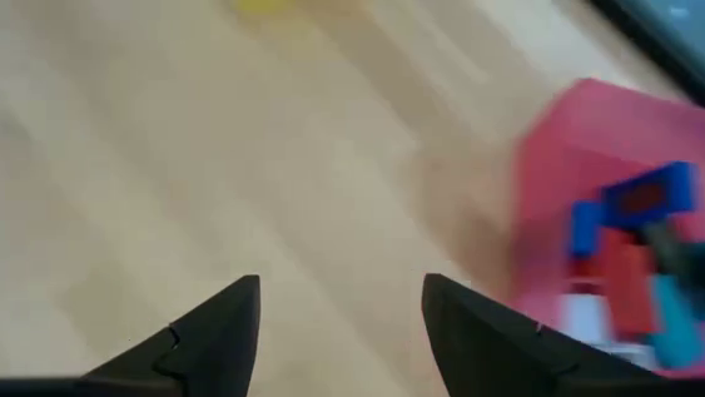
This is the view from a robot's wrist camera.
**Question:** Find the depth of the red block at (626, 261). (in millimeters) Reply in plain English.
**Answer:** The z-distance from the camera to the red block at (626, 261) is 293 mm.

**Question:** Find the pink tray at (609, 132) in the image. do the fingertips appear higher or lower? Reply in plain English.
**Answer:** In the image, the fingertips appear lower than the pink tray at (609, 132).

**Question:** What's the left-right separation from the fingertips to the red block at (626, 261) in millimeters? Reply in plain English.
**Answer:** The side-to-side move that centers the gripper on the red block at (626, 261) is 220 mm to the right.

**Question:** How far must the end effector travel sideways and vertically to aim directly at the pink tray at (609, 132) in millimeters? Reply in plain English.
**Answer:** Depth aside, aligning with the pink tray at (609, 132) needs a move of 230 mm to the right and 10 mm up.

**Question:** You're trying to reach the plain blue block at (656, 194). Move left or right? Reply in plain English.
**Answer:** To line up with the plain blue block at (656, 194), the gripper must shift right.

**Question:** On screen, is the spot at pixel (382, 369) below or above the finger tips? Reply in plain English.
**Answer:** The spot at pixel (382, 369) appears below the finger tips in the photo.

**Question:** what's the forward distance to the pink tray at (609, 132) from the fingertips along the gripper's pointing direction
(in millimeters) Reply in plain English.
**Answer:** Along the tool axis, the pink tray at (609, 132) sits beyond the tool tip by 233 mm.

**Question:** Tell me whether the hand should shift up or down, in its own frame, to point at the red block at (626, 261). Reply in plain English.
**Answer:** To aim directly at the red block at (626, 261), the end effector must shift, in its own frame, down.

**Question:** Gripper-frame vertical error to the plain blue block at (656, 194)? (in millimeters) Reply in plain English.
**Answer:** For the arm to point straight at the plain blue block at (656, 194), its up/down shift in the gripper's own frame is 27 mm down.

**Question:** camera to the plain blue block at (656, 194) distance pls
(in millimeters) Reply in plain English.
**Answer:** The depth at the plain blue block at (656, 194) is 288 mm.

